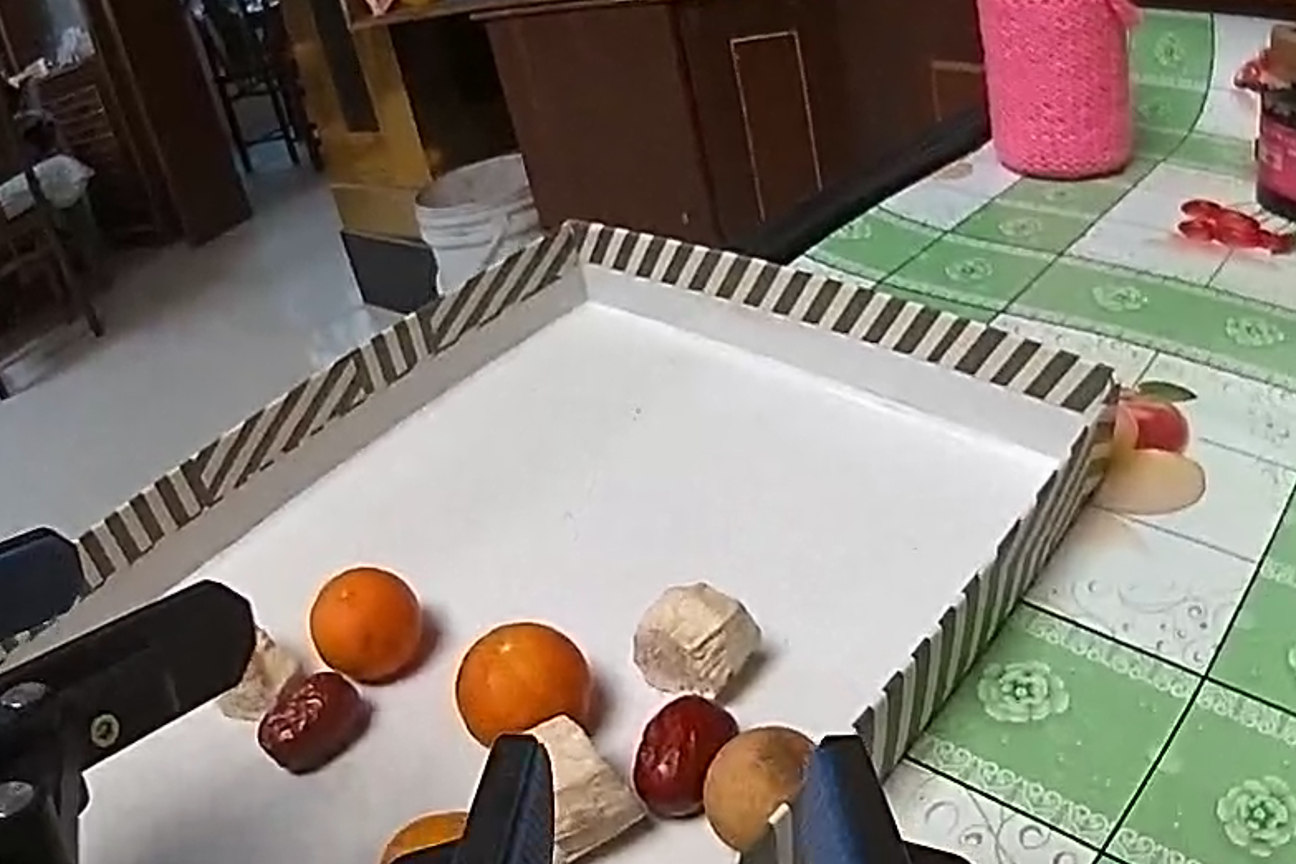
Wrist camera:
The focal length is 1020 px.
Input: Which vertical line of a 3x3 composition grid lies farther from the small orange fruit @ (363, 616): right or left?
Output: Right.
Input: Which side edge of the image is the small orange fruit @ (363, 616) not nearer to than the tan round fruit @ (757, 765), right or left?
Output: Right.
Input: Would a left-to-right scan of this photo reach the red date @ (316, 712) before the tan round fruit @ (757, 765)?
Output: Yes.
Input: If a banner gradually covered the image from the top down, which of the small orange fruit @ (363, 616) or the tan round fruit @ (757, 765) would be hidden first?
Output: The small orange fruit.
